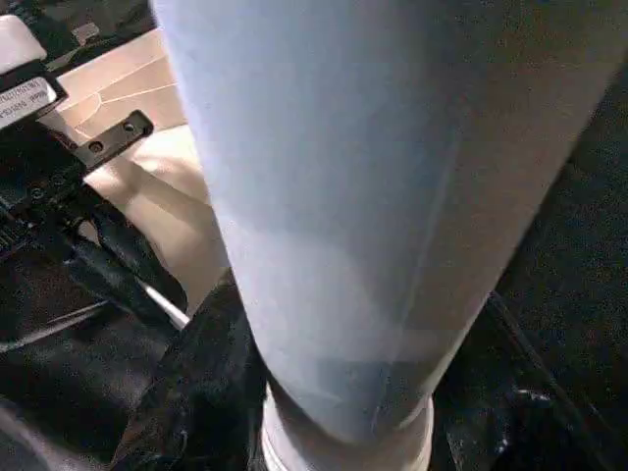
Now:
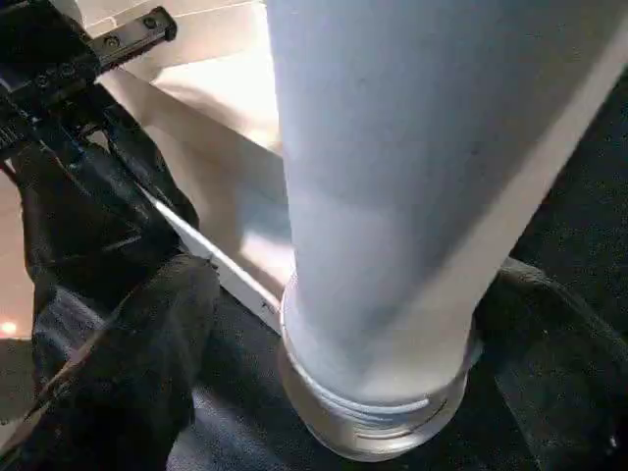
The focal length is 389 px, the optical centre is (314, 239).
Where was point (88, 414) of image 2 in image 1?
on the gripper
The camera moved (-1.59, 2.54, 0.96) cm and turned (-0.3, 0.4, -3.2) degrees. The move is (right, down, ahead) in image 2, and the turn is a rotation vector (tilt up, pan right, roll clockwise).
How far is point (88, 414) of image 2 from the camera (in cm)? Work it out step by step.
In image 1: it moves with the camera, so can't triangulate
Estimated depth ≈ 5.1 cm
